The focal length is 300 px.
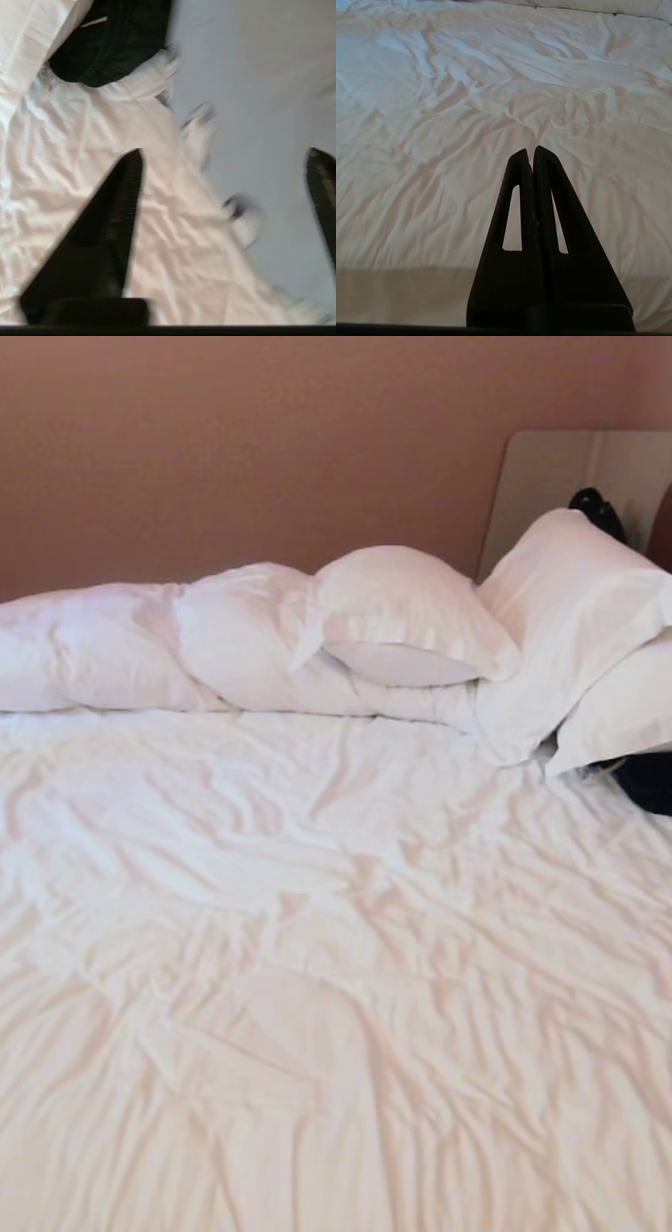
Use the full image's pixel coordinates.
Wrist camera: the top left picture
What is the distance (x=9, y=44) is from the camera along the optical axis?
0.530m

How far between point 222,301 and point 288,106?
0.298 m

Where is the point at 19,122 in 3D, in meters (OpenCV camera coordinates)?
(-0.320, -0.099, 0.684)

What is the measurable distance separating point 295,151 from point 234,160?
79mm

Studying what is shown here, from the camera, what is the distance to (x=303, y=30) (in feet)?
1.091

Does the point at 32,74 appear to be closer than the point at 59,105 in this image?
Yes

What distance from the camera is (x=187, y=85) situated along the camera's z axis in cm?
44.0

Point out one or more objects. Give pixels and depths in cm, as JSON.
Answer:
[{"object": "white sheet", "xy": [19, 163], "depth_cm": 65.2}, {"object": "pillow", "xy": [20, 37], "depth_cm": 52.1}]

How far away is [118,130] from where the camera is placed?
0.588 metres

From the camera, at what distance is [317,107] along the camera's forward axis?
12.16 inches

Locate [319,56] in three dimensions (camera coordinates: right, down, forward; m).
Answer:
(0.170, -0.126, 0.317)

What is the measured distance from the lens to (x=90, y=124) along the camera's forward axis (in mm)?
616

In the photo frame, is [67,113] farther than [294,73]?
Yes

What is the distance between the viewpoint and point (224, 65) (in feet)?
1.279

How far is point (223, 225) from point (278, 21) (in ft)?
0.974

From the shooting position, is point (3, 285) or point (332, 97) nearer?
point (332, 97)

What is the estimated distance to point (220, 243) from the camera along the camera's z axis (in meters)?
0.460

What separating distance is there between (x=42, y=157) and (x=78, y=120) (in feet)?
0.335
